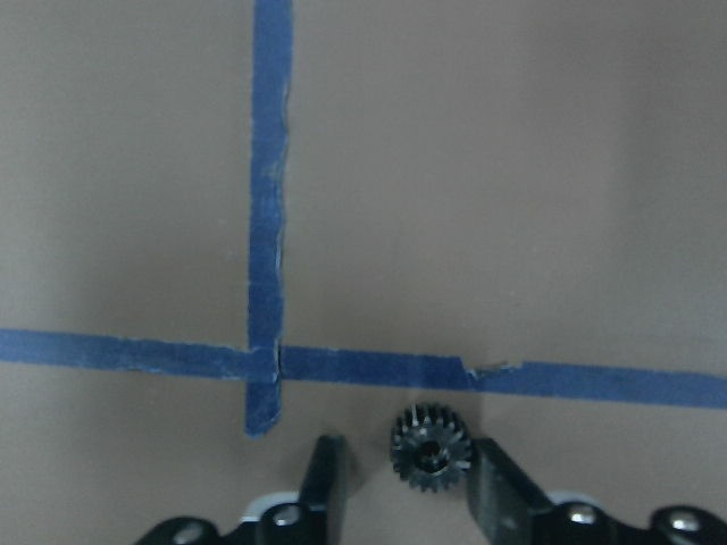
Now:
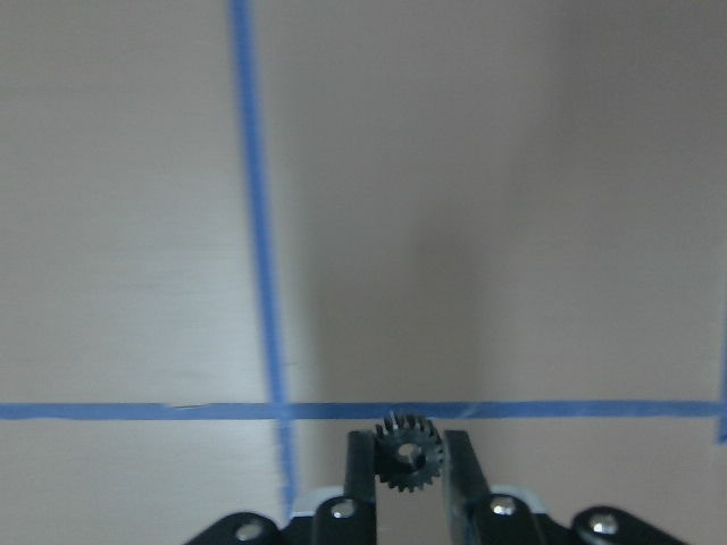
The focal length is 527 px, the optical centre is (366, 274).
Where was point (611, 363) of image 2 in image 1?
[40, 261]
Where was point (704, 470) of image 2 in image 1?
[238, 484]
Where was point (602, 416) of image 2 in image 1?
[37, 364]
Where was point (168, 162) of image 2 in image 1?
out of view
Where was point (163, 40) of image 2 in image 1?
out of view
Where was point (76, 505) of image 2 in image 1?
out of view
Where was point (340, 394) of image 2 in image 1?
out of view
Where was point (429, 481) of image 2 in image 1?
on the gripper
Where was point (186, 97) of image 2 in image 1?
out of view
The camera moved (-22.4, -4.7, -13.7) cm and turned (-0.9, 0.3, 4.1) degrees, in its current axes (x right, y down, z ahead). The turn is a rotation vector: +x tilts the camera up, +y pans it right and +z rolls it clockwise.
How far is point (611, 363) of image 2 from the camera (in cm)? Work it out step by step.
Match in image 1: (40, 261)
Lens distortion: small
With the camera's turn undone = (40, 261) rotated by (0.9, -0.3, -4.1) degrees = (36, 276)
Disparity in x = 36 - 611 = -575 px
Pixels from centre = 36 - 366 = -330 px
Depth = (focal length × move right - pixels from centre × move ahead) / disparity = (527 × (-22.4) - (-330) × (-13.7)) / (-575) = (-11804.8 - 4521) / (-575) = -16325.8 / (-575) = 28.4 cm
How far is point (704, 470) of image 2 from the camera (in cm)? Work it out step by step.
Match in image 1: (238, 484)
Lens distortion: small
With the camera's turn undone = (238, 484) rotated by (0.9, -0.3, -4.1) degrees = (251, 483)
Disparity in x = 251 - 704 = -453 px
Pixels from centre = 251 - 366 = -115 px
Depth = (focal length × move right - pixels from centre × move ahead) / disparity = (527 × (-22.4) - (-115) × (-13.7)) / (-453) = (-11804.8 - 1575.5) / (-453) = -13380.3 / (-453) = 29.5 cm
